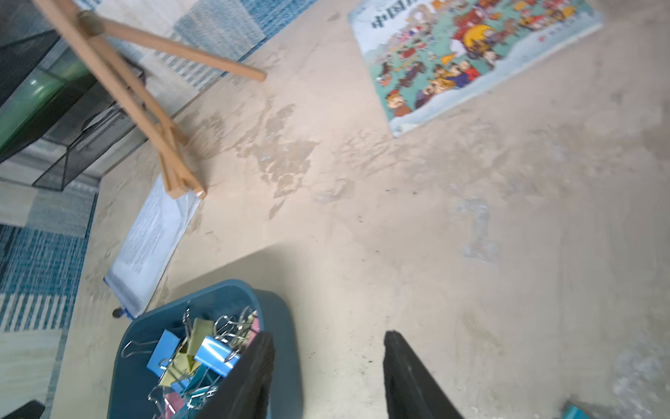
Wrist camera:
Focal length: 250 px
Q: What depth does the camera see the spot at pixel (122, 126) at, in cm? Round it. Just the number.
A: 47
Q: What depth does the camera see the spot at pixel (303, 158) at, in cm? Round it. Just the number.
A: 35
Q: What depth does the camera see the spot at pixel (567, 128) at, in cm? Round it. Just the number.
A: 22
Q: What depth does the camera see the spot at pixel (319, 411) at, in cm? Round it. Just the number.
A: 24
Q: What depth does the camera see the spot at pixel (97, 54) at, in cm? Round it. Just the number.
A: 27
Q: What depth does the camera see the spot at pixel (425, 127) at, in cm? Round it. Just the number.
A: 28
